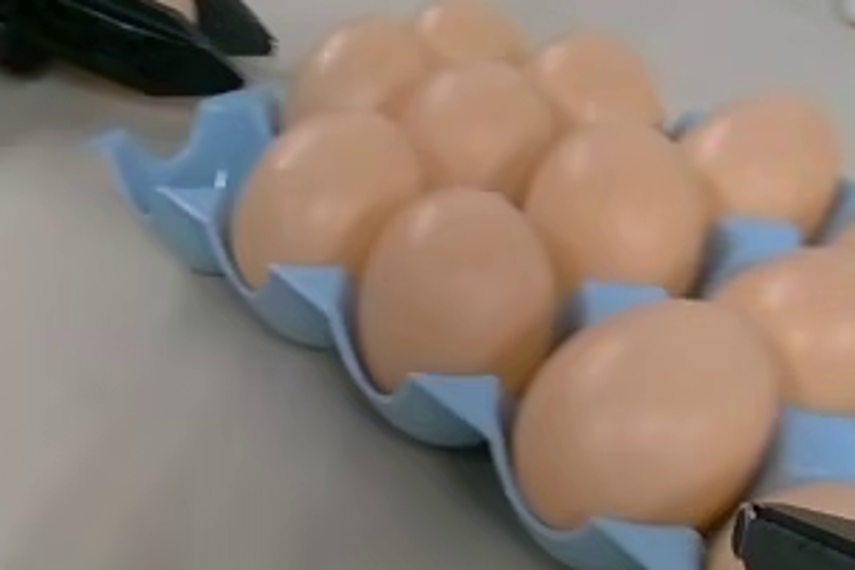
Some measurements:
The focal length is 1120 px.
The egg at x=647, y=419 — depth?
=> About 20.2 cm
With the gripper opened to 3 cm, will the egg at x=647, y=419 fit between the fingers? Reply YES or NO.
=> NO
